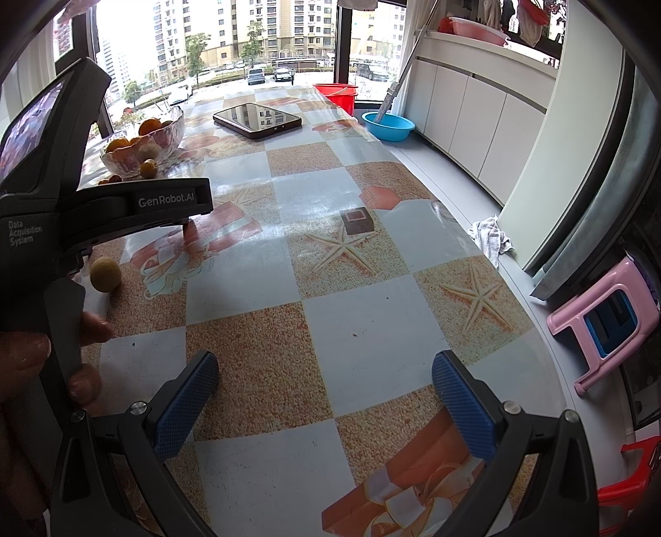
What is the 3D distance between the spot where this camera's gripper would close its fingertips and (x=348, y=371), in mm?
21

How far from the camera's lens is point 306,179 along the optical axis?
0.662ft

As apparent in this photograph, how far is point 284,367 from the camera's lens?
113 millimetres

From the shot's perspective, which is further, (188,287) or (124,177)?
(124,177)

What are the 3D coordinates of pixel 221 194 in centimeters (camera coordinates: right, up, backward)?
(-8.6, 7.4, -19.2)

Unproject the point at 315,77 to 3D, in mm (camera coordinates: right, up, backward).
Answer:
(-88, 2212, -2089)

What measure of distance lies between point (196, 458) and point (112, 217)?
0.107m

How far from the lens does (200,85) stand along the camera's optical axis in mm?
2220

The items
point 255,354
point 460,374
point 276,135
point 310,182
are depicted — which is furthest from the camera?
point 276,135

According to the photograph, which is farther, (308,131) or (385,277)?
(308,131)

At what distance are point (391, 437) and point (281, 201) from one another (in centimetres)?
16.9

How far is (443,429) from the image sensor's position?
9.0 centimetres

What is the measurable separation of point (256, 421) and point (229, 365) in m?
0.030

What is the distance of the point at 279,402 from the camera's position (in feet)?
0.336

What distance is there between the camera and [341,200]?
0.603 ft

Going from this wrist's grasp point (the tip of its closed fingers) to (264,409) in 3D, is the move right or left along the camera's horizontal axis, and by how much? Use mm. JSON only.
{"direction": "left", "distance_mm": 27}

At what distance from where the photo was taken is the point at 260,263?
0.486 feet

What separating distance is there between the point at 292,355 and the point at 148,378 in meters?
0.080

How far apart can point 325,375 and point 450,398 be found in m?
0.056

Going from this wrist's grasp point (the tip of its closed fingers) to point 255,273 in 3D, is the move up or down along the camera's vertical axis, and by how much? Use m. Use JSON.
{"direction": "up", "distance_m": 0.042}

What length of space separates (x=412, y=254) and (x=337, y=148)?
0.153m

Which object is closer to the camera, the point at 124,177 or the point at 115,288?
the point at 115,288

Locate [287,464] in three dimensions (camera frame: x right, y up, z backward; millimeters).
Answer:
(-15, -76, -85)

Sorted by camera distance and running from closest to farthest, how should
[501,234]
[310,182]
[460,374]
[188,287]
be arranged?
1. [460,374]
2. [188,287]
3. [310,182]
4. [501,234]

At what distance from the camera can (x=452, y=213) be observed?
104.6cm

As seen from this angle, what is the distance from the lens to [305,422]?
97mm

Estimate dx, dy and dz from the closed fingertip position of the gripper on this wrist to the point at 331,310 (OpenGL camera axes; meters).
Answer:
(0.003, 0.022, -0.001)
